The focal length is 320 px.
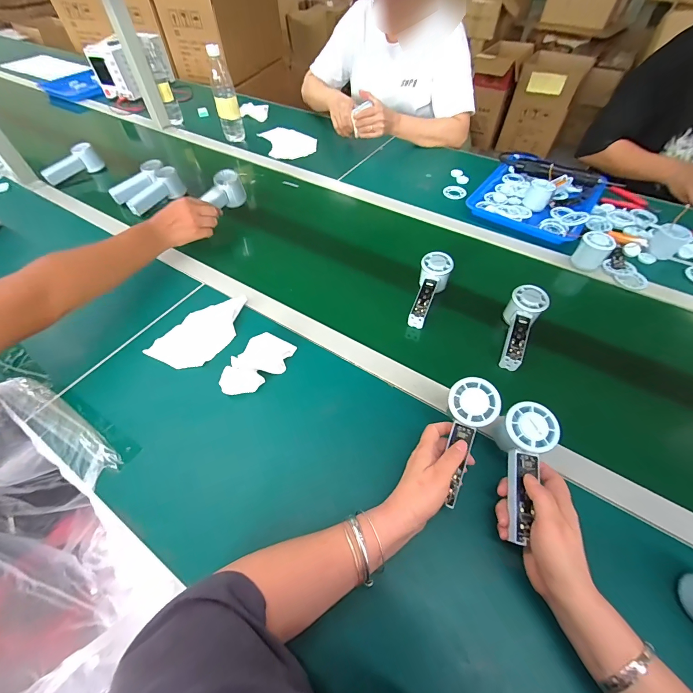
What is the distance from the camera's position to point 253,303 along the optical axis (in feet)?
2.01

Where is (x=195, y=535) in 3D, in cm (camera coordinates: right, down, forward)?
(-18.4, 23.0, 39.3)

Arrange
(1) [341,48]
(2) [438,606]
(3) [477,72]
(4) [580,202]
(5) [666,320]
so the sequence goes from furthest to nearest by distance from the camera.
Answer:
(3) [477,72], (1) [341,48], (4) [580,202], (5) [666,320], (2) [438,606]

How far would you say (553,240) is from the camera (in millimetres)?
727

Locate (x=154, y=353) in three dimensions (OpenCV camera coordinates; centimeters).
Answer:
(-32.2, 1.1, 54.4)

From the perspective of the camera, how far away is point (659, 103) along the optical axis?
2.479 feet

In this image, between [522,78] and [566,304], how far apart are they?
2.10 metres

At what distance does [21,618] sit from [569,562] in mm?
876

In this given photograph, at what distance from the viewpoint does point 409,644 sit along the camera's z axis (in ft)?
1.10

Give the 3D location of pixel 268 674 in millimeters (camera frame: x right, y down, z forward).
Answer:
(-56, 238, 235)

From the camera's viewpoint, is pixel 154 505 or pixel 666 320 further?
pixel 666 320

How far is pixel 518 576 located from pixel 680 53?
1.04 metres

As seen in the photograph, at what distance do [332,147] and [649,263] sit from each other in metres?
0.94

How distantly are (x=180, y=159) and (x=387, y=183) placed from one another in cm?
80.3

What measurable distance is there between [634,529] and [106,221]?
113.9cm

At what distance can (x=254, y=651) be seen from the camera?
9.70 inches

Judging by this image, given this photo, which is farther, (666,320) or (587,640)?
(666,320)

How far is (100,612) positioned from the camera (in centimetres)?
67.3

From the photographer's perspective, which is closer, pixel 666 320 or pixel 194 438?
pixel 194 438

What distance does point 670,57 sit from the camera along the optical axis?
2.269 feet

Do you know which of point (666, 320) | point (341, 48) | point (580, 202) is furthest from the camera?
point (341, 48)

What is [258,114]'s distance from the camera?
3.800 ft

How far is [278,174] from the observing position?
882mm
